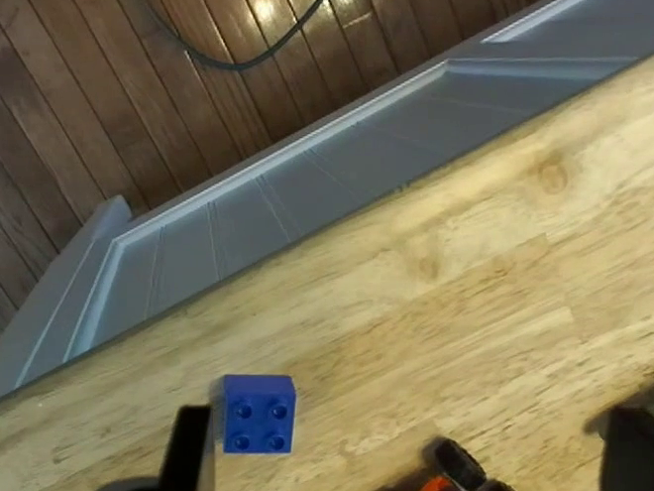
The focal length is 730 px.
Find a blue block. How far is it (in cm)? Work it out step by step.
Location: (258, 396)
Opposite edges: (259, 375), (259, 452)
Size in the image = 452 − 375 = 77 px
Physical size ≈ 3.5 cm
Distance from the camera = focal length × physical size ÷ size in the image = 730 × 3.5 ÷ 77 = 33.2 cm
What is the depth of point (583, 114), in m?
0.321
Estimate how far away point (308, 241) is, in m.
0.334
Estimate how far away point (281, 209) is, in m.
0.568
